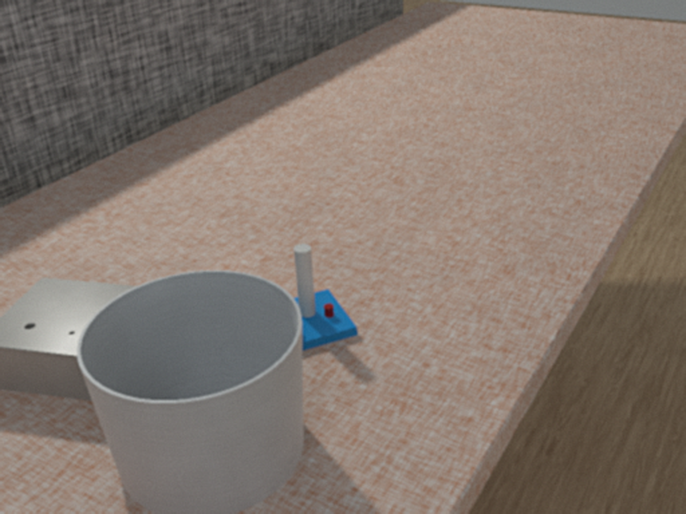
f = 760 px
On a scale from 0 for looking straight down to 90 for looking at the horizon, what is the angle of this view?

59°

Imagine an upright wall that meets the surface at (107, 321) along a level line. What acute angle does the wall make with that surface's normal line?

87°

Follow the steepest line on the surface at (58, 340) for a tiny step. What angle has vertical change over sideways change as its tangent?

0°

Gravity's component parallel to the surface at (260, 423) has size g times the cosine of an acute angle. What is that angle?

3°

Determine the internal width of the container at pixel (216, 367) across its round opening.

14 cm

